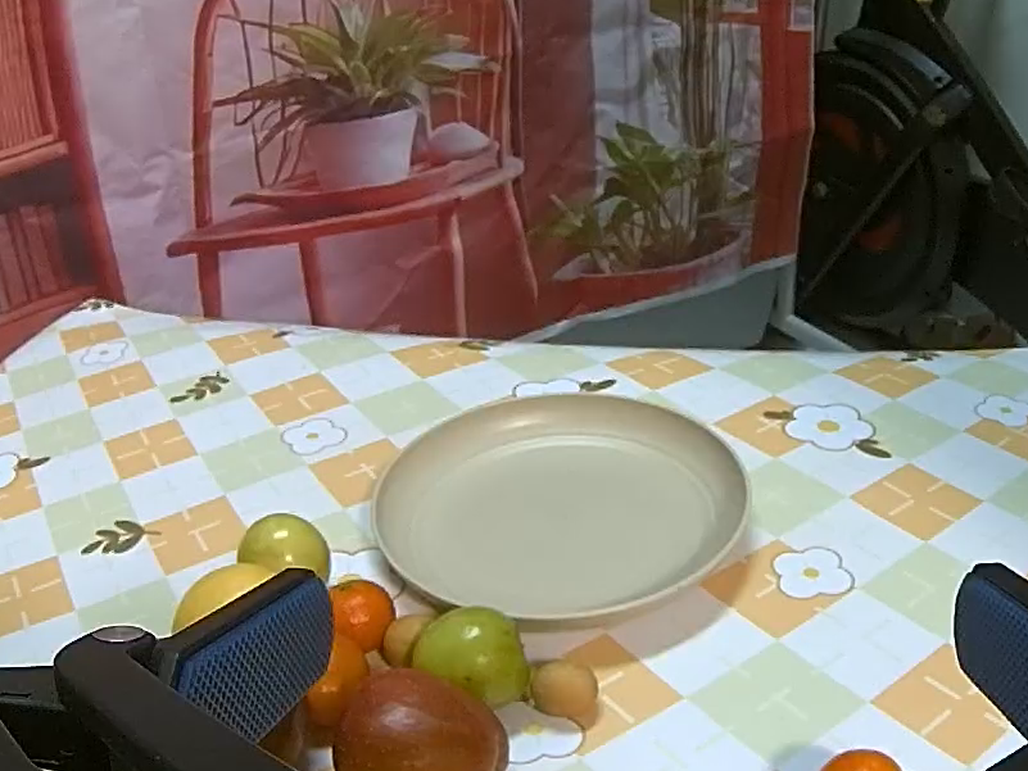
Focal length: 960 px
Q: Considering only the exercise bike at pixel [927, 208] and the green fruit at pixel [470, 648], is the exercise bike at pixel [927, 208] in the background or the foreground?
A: the background
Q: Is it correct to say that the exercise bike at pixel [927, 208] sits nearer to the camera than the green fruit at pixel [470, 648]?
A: no
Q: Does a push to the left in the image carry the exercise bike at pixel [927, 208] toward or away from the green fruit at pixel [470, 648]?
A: toward
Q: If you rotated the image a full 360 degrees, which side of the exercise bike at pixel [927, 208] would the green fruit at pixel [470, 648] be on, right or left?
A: left
